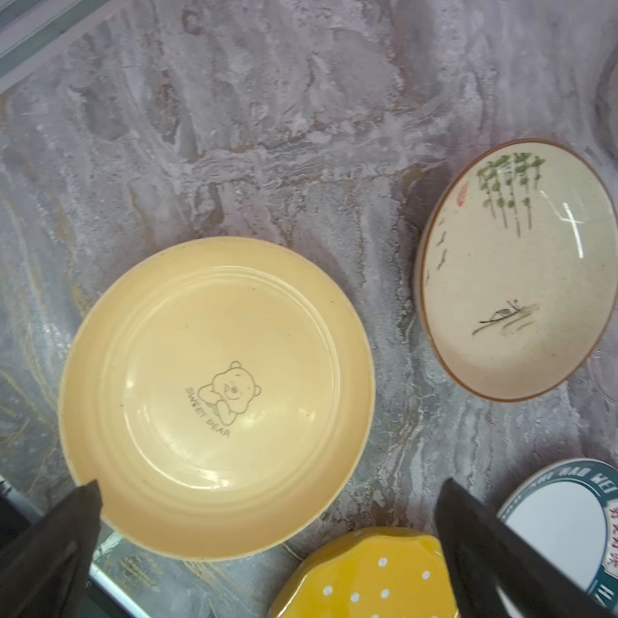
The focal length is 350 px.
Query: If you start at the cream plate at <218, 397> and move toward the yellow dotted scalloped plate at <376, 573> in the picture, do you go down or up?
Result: down
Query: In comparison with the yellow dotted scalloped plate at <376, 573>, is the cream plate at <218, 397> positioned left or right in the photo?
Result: left
